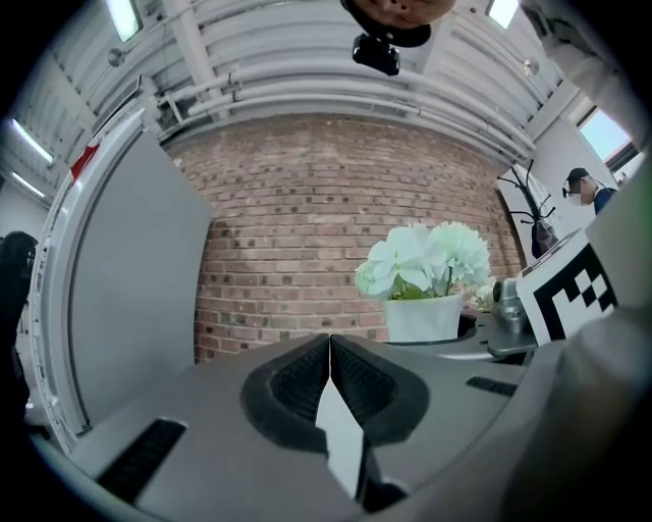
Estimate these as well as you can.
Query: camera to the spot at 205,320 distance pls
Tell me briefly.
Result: That's 0.562 meters.
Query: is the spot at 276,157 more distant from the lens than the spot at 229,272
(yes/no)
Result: yes
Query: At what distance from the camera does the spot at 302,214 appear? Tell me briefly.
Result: Close to 0.718 meters.
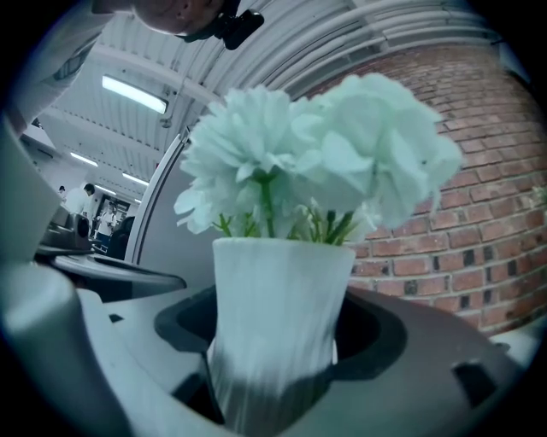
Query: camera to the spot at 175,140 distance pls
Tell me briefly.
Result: That's 0.493 meters.
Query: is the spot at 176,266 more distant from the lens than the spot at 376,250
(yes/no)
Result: yes
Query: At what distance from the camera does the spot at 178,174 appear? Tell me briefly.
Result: Close to 0.515 meters.
